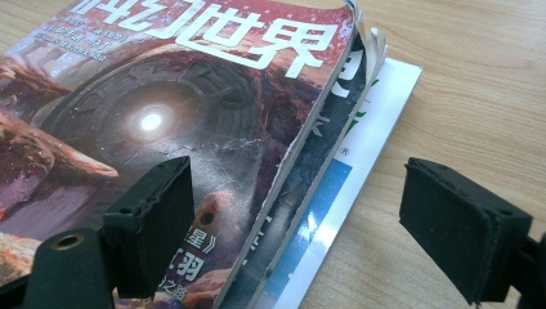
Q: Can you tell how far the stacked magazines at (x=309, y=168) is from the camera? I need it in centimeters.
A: 11.5 cm
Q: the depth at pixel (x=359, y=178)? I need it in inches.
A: 4.8 in
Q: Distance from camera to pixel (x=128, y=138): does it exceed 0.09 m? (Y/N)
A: Y
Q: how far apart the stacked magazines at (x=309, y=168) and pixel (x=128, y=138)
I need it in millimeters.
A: 80 mm
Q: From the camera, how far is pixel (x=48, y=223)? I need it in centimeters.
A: 10.6 cm
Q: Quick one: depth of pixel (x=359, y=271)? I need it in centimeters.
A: 11.9 cm
